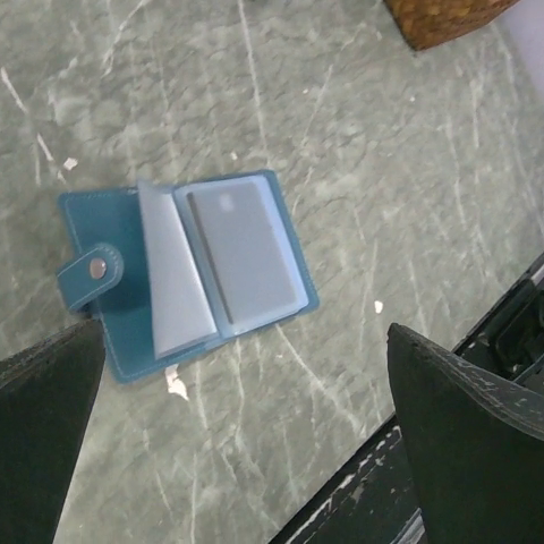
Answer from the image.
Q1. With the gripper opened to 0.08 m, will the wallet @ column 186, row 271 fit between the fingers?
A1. No.

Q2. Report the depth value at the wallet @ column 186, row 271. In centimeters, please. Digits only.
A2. 28.3

